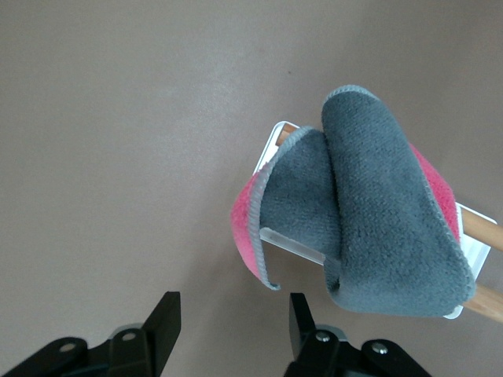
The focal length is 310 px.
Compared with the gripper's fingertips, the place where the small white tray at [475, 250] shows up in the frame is higher.
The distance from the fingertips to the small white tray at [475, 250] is 26 cm.
